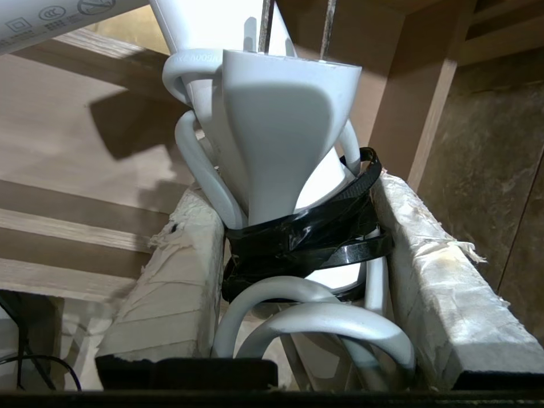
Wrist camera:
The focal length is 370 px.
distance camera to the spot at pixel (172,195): 49 centimeters.
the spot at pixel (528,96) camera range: 46 centimeters.
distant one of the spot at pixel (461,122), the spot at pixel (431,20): The spot at pixel (461,122).
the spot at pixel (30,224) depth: 35 centimeters.
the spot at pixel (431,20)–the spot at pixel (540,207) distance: 26 centimeters.
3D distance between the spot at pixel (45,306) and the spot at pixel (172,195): 31 centimeters.
